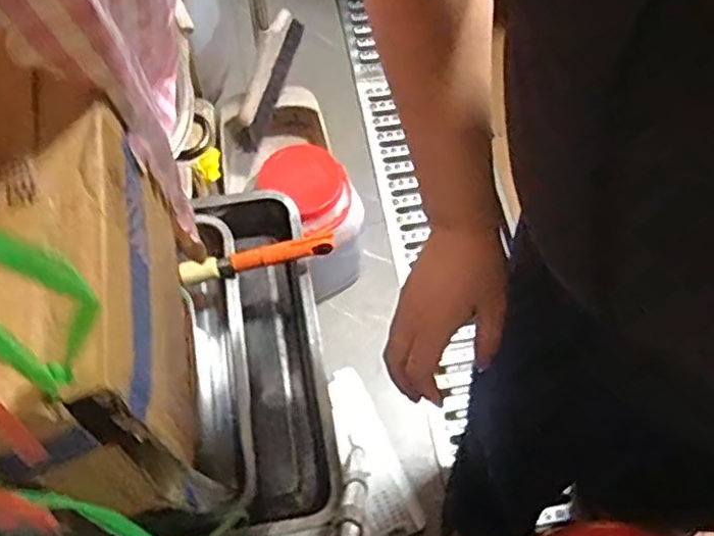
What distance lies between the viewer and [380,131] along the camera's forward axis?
1.666 m

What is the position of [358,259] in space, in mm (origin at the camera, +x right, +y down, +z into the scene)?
(3, -17, 1404)

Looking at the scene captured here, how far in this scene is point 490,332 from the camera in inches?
19.50

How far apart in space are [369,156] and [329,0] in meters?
0.508

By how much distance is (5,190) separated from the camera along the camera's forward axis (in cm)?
32.2

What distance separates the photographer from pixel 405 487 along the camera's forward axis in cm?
126.1

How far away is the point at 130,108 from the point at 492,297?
0.891 ft

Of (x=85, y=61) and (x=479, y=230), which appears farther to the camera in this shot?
(x=479, y=230)

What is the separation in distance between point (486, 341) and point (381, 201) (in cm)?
108.4

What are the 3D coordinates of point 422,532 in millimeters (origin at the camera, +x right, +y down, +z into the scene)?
(116, 466, 1213)

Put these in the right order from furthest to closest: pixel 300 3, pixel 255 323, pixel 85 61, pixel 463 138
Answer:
pixel 300 3
pixel 255 323
pixel 463 138
pixel 85 61

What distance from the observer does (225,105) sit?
1526 millimetres

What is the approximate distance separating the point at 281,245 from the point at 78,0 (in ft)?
1.626

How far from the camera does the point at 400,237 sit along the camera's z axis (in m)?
1.539

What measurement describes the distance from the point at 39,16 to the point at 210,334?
0.565 m

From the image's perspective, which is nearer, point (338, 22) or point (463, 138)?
point (463, 138)

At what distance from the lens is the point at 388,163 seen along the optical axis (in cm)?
161.0

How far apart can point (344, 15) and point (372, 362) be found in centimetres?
100.3

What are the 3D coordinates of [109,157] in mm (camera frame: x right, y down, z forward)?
(-120, -53, 333)

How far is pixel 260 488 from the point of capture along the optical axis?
0.752 meters

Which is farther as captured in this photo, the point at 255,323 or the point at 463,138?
the point at 255,323

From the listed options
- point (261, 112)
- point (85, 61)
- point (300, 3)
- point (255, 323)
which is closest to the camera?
point (85, 61)

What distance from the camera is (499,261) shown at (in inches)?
19.22
